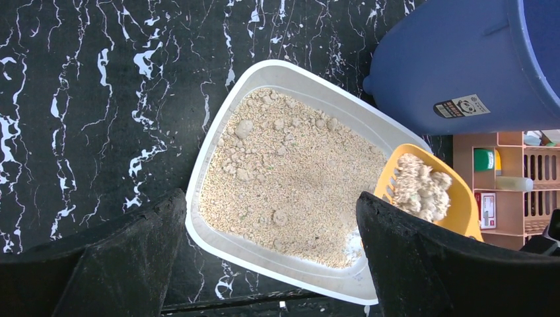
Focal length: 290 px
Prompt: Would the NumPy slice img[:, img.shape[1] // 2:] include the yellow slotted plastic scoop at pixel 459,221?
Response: yes

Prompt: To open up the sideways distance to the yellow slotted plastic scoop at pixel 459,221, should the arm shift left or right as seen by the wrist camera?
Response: left

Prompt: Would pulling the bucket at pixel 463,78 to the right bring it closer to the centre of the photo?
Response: no

